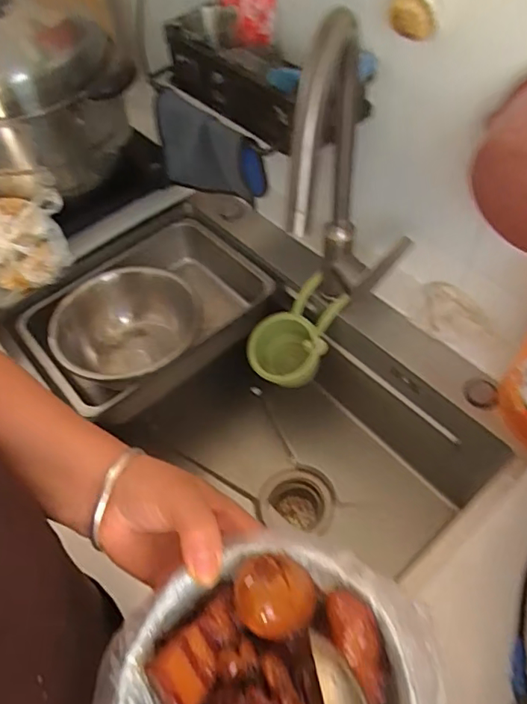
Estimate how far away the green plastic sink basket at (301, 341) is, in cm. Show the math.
Edges: (343, 294), (266, 381)
True span ≈ 17.3 cm
Span in pixels = √((343 − 266)² + (381 − 294)²) = 116 px
Focal length ≈ 520 px
Distance from the camera = focal length × true span ÷ span in pixels = 520 × 17.3 ÷ 116 = 77.6 cm
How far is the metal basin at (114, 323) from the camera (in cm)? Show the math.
Edges: (48, 323), (200, 323)
True span ≈ 23.0 cm
Span in pixels = 200 − 48 = 152 px
Distance from the camera = focal length × true span ÷ span in pixels = 520 × 23.0 ÷ 152 = 78.7 cm
